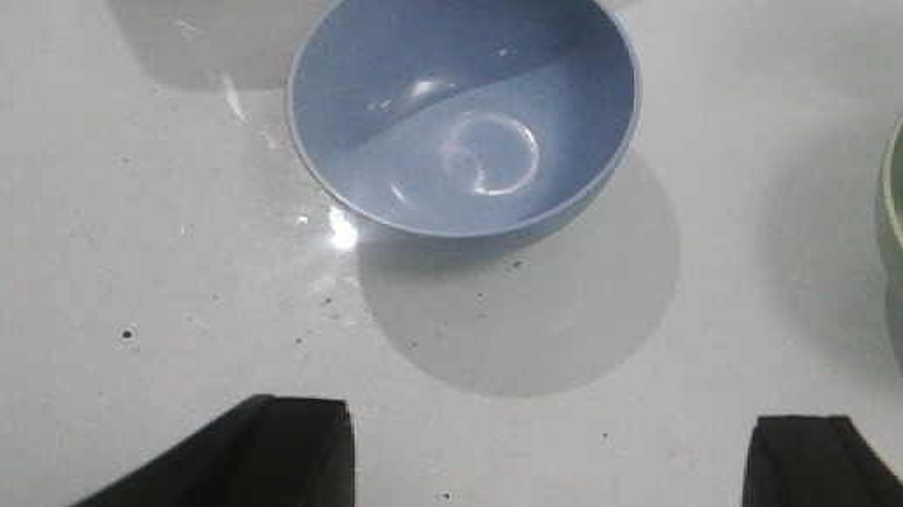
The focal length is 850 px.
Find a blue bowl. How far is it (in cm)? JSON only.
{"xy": [463, 97], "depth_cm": 38.4}
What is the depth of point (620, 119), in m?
0.329
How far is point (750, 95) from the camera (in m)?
0.396
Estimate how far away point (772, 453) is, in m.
0.102
